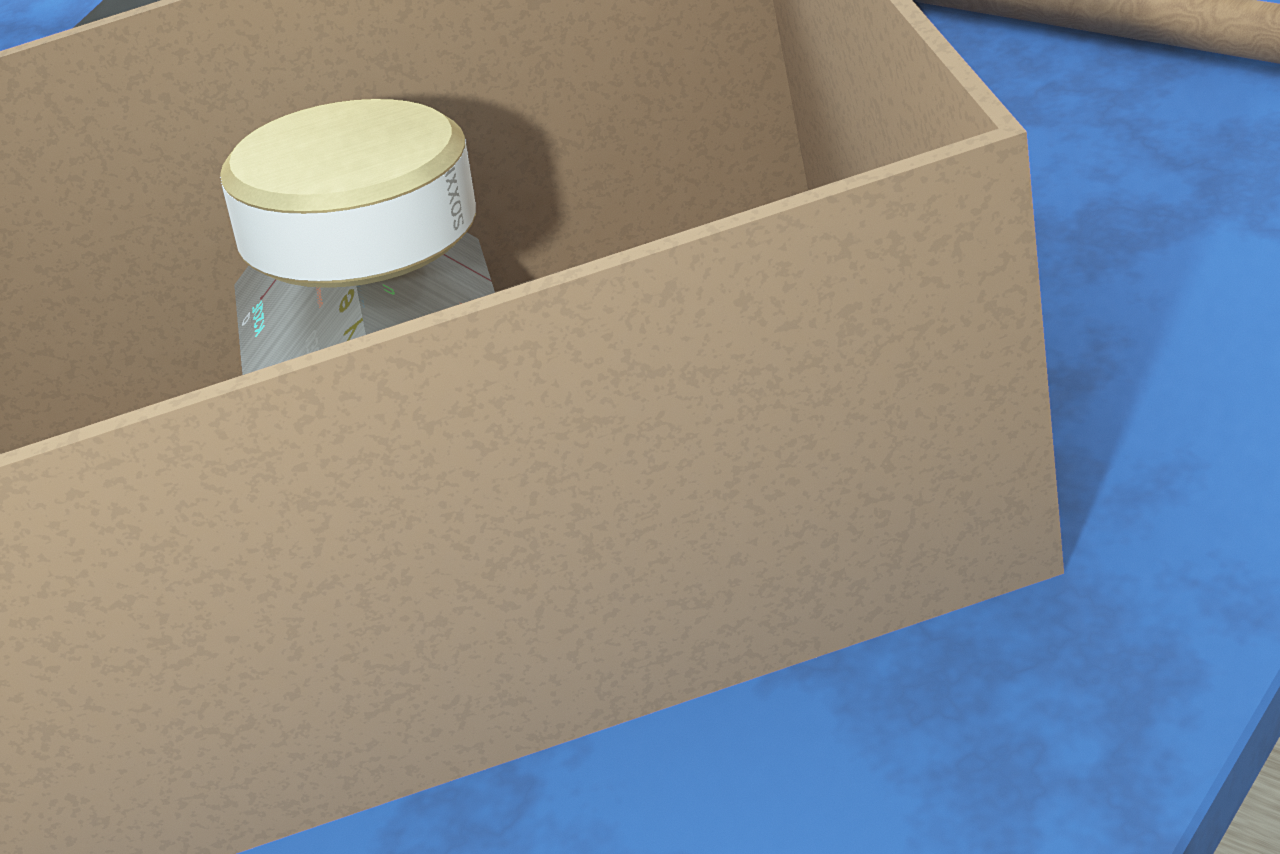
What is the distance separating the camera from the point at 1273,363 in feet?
2.002

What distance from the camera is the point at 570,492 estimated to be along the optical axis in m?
0.488

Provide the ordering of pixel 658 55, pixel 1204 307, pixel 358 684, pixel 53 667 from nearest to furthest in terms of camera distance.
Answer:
pixel 53 667
pixel 358 684
pixel 1204 307
pixel 658 55

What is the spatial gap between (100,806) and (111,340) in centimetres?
25.5

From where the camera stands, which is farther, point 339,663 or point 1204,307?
point 1204,307

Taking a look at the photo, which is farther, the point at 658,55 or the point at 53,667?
the point at 658,55

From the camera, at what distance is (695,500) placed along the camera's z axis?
501 mm

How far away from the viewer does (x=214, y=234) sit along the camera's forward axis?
2.288 ft

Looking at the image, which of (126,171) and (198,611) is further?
(126,171)

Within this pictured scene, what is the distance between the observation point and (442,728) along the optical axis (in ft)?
1.752

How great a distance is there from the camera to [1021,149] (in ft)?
1.486

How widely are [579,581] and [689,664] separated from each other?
0.056 meters

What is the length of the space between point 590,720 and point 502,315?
0.528 ft

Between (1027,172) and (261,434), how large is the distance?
0.215 m

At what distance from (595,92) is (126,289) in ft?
0.686

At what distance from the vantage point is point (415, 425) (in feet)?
1.513

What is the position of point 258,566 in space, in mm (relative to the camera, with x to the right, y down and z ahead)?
(-107, 39, 478)

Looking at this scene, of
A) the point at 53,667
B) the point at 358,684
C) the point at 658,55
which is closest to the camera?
the point at 53,667

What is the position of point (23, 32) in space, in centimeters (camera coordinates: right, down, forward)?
(-39.0, -25.0, 108.2)

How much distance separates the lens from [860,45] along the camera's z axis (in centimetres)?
57.3

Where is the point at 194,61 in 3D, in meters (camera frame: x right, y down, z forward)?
(-0.170, -0.139, 0.652)

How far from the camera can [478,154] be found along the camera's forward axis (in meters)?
0.704

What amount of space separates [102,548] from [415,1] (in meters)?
0.284
